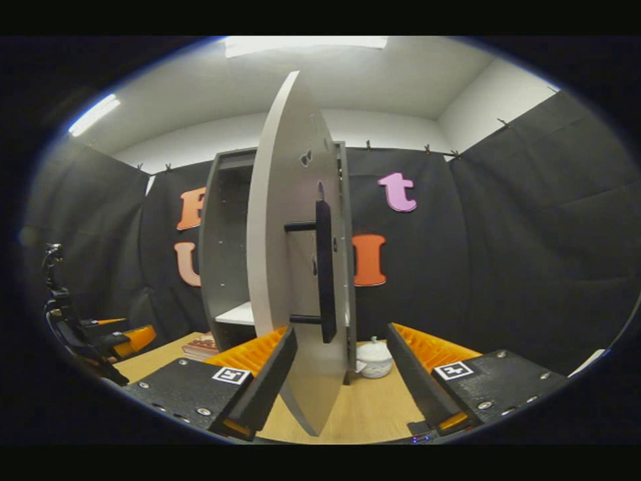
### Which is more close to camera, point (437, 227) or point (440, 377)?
Point (440, 377)

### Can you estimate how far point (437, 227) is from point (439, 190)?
Around 10.8 inches

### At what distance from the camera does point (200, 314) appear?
Around 39.1 inches

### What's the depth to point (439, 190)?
Around 43.5 inches

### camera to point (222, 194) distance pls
Around 25.4 inches

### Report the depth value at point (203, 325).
Around 38.5 inches

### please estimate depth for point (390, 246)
Around 41.5 inches

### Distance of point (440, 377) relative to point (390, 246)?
Around 40.9 inches

